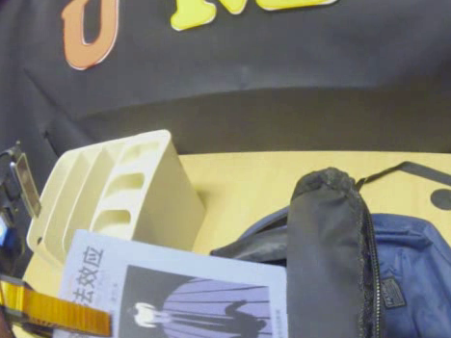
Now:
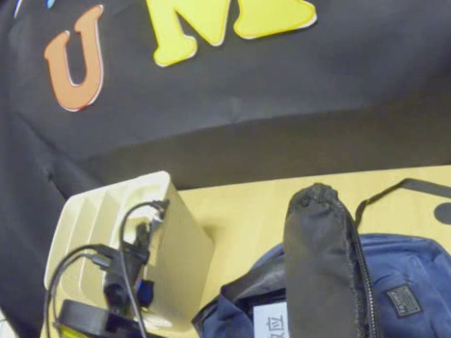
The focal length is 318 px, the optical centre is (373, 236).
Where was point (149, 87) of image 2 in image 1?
[161, 49]
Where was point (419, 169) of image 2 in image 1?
[419, 155]
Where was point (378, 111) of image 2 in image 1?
[386, 92]
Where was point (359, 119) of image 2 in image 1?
[367, 99]
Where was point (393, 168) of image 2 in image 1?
[394, 150]
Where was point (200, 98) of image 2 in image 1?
[211, 65]
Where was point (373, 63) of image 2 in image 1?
[389, 45]
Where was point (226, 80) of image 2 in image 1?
[240, 48]
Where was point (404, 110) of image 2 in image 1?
[412, 94]
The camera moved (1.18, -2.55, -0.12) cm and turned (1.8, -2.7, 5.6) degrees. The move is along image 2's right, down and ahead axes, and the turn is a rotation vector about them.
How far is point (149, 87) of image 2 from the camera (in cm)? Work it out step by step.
In image 1: (161, 49)
Lens distortion: too large to triangulate
Depth ≈ 48.0 cm
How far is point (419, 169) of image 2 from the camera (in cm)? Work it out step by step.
In image 1: (419, 155)
Lens distortion: too large to triangulate
Depth ≈ 66.3 cm
